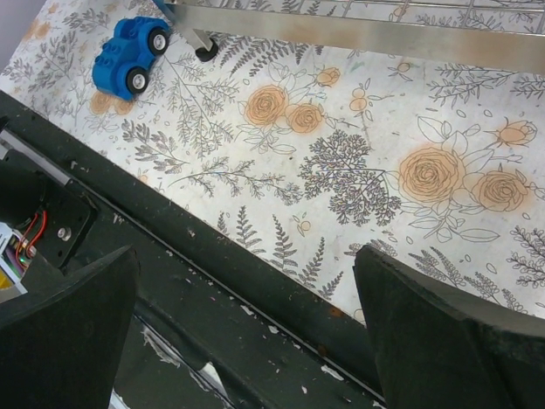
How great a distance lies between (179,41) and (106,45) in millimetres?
76

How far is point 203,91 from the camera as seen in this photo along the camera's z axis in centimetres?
36.4

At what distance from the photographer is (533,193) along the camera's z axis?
9.14 inches

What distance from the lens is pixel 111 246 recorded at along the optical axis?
0.35m

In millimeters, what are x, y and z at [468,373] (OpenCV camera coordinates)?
(38, 33, 75)

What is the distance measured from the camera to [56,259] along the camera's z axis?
365 mm

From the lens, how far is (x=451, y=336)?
8.1cm

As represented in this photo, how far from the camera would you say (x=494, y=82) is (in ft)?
0.85

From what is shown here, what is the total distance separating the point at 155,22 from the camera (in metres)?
0.39

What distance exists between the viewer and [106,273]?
4.48 inches

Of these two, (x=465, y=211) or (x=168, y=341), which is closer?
(x=465, y=211)

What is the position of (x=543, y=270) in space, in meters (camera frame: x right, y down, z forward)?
(0.151, 0.037, 0.219)

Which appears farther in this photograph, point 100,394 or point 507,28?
point 507,28

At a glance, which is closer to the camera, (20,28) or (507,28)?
(507,28)

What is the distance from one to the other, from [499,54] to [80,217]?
14.26 inches

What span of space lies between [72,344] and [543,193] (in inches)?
10.02

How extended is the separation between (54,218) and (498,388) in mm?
416

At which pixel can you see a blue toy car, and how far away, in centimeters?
(129, 56), 38.2 centimeters
